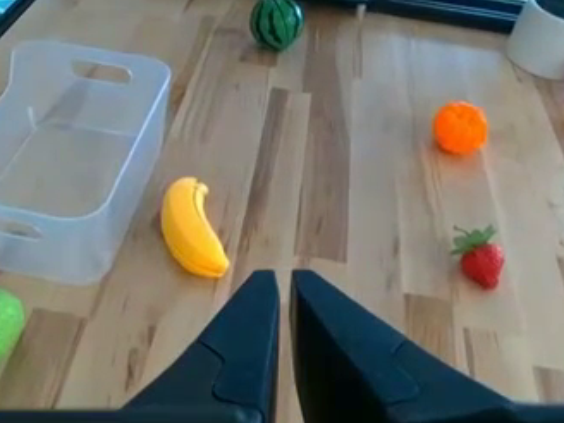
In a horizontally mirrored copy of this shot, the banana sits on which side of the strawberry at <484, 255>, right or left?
right
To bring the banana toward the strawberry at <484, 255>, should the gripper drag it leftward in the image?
no
